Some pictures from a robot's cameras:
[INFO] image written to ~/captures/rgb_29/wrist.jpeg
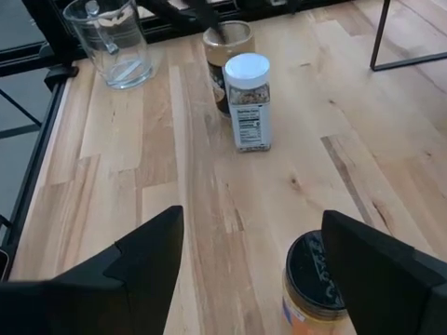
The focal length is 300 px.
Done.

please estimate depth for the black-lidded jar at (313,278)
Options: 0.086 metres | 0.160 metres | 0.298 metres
0.160 metres
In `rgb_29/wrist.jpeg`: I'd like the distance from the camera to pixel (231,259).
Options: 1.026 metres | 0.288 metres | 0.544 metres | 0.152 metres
0.288 metres
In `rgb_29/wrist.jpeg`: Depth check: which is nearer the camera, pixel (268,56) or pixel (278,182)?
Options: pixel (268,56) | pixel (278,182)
pixel (278,182)
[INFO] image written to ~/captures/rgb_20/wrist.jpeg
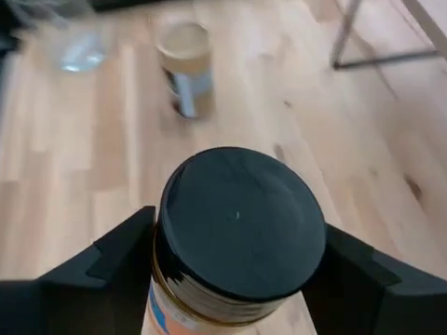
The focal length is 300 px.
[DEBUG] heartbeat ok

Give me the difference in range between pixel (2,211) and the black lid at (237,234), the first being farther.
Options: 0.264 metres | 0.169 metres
0.264 metres
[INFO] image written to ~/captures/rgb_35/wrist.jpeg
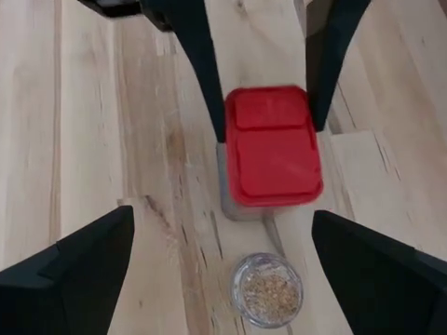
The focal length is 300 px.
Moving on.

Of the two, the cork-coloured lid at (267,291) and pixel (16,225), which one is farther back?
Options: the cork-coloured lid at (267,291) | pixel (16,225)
pixel (16,225)
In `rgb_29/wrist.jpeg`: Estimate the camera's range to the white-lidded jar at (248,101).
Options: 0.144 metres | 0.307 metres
0.307 metres
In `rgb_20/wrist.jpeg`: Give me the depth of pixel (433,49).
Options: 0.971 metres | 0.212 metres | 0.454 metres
0.454 metres
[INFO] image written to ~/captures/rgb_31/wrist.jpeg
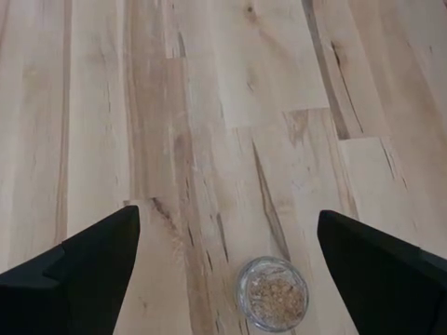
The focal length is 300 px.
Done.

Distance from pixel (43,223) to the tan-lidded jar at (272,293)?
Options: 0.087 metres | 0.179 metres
0.179 metres
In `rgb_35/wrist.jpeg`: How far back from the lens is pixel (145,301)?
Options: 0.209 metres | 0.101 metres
0.209 metres
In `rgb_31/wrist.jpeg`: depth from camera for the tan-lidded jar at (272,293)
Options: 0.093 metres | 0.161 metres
0.161 metres
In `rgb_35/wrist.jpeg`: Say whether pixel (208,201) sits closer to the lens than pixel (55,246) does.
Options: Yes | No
No
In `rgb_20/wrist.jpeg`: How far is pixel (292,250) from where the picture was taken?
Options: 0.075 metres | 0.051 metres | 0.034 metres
0.075 metres
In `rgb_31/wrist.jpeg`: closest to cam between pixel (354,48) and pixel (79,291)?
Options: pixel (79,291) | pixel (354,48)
pixel (79,291)
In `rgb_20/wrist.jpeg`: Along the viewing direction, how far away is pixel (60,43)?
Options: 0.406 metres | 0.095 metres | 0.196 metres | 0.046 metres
0.406 metres
